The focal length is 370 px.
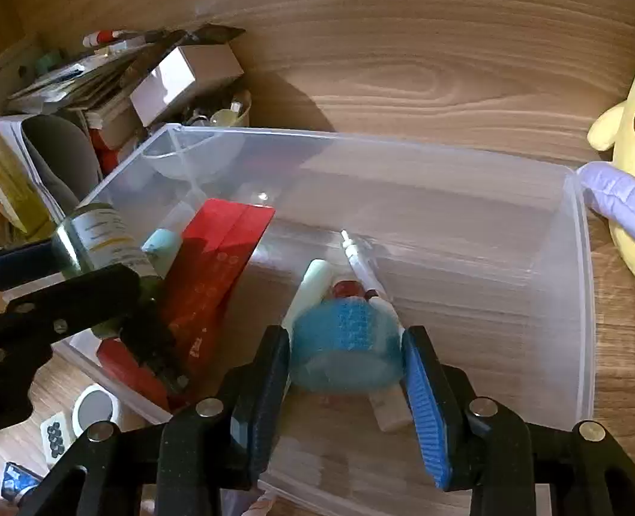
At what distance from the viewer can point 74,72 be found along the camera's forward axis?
0.742 feet

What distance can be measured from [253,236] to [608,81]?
10.99 inches

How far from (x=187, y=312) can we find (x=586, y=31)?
12.38 inches

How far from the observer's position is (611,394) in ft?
0.445

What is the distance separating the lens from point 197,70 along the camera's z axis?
0.246m

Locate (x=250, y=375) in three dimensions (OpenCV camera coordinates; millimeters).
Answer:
(-18, 31, 92)

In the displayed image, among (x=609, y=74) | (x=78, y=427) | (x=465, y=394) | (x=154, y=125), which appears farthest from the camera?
(x=154, y=125)

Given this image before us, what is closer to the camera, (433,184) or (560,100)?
(433,184)

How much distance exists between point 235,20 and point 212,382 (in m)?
0.281

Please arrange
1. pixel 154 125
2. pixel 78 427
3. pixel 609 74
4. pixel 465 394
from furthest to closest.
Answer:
pixel 154 125
pixel 609 74
pixel 78 427
pixel 465 394

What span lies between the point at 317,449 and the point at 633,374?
171 mm

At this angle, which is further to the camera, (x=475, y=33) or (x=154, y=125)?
(x=154, y=125)

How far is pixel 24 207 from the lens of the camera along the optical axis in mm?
293

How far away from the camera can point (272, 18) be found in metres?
0.257

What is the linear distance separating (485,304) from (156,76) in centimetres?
28.5

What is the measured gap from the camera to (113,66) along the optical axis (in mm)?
240

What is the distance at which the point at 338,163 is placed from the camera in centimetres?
19.9

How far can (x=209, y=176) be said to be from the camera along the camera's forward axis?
25.5 centimetres

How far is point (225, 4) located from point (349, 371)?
0.303 metres

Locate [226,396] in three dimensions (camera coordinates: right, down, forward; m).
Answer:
(-0.023, 0.034, 0.086)

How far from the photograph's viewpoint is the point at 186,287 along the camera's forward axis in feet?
0.636

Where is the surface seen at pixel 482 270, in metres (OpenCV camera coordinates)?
(0.098, 0.008, 0.205)

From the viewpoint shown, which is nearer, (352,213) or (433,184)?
(433,184)
